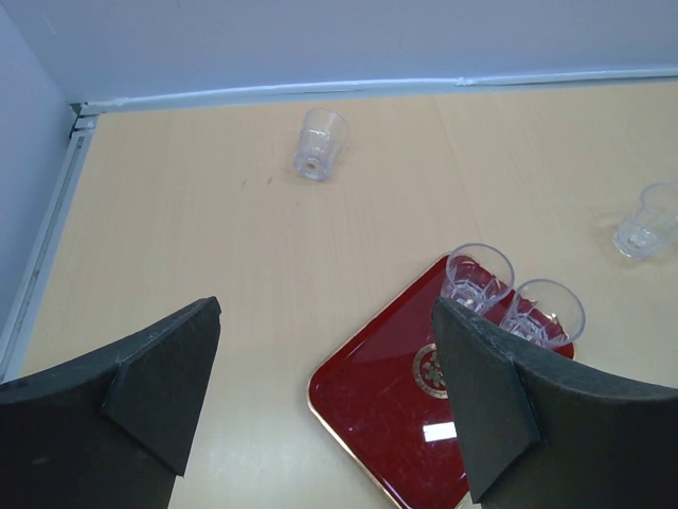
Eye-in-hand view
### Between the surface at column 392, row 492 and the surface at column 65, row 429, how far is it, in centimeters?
~33.5 centimeters

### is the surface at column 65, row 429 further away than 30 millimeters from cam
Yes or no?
yes

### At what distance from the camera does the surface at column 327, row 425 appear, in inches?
Estimated at 14.4 inches.

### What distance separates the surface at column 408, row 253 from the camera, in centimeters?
That's 47.8 centimeters.

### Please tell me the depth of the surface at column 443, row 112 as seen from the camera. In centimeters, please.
Its depth is about 61.0 centimeters.

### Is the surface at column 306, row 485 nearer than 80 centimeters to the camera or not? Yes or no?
yes

